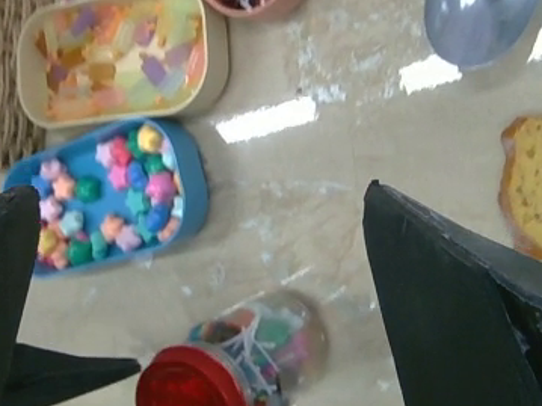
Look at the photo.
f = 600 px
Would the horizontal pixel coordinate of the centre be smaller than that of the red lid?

No

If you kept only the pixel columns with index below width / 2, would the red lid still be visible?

Yes

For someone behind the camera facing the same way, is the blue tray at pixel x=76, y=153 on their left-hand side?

Yes

